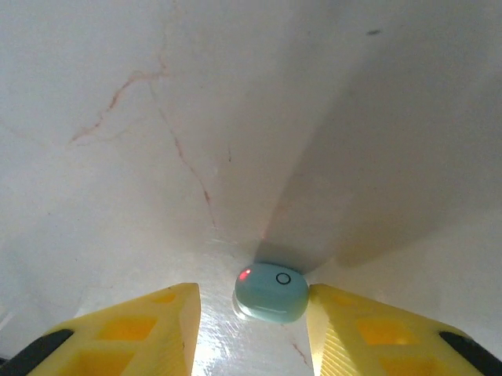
The width across the light blue oval case works out to 0.8 inches.
As far as I can tell, the light blue oval case is 3.4 inches from the camera.
